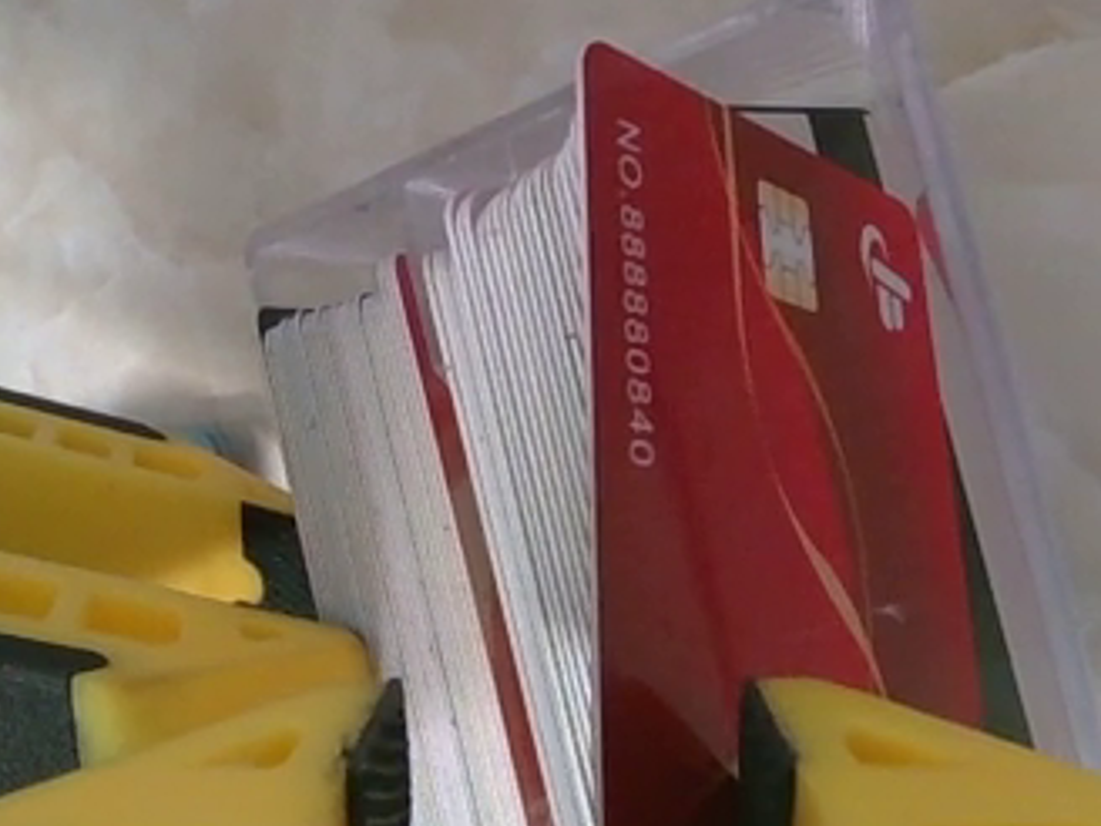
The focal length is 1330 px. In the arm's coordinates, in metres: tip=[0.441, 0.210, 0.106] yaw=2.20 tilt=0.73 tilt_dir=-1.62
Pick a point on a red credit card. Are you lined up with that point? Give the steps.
Red credit card: at (783, 434)
Where the gripper would land if it went straight down: (980, 508)
Offset right in the image: about 0.004 m
Offset up in the image: about 0.019 m
Image right, in the arm's axes = (cos(yaw), sin(yaw)) = (cos(2.20), sin(2.20)) = (-0.589, 0.808)
Image up, in the arm's axes = (-sin(yaw), cos(yaw)) = (-0.808, -0.589)
Move = offset right * image right + offset up * image up = 0.004 * (-0.589, 0.808) + 0.019 * (-0.808, -0.589) = (-0.018, -0.008) m
Goal = tip + move = (0.441, 0.210) + (-0.018, -0.008) = (0.423, 0.202) m
Length of the move = sqrt((-0.018)^2 + (-0.008)^2) = 0.01970 m
Lined up (within 0.02 m)? 0.01970 < 0.02, so yes
